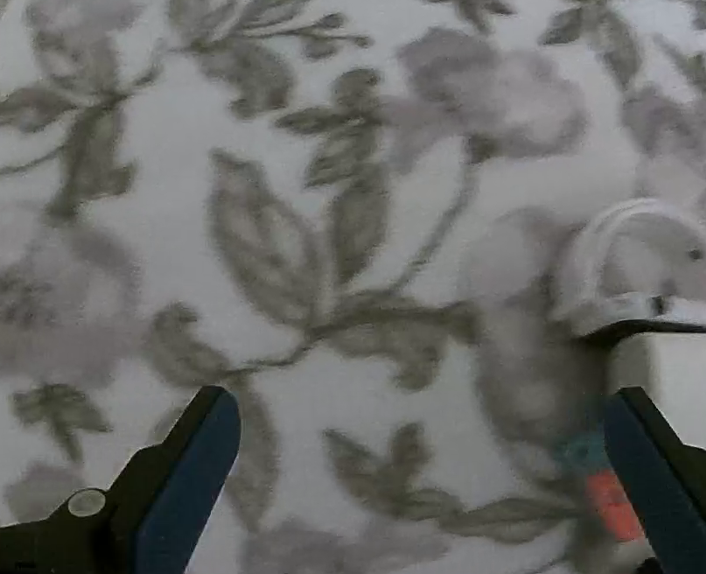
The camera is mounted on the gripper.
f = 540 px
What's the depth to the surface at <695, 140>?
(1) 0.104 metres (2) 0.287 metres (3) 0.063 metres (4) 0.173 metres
4
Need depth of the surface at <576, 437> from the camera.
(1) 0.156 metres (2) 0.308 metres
1
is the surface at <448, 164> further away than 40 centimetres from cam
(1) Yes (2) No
2
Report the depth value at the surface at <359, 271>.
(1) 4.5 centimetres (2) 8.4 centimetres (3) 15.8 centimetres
3
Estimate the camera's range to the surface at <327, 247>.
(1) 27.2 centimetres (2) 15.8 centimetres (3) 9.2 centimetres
2
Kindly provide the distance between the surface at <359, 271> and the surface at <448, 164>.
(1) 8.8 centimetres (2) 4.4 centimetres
2
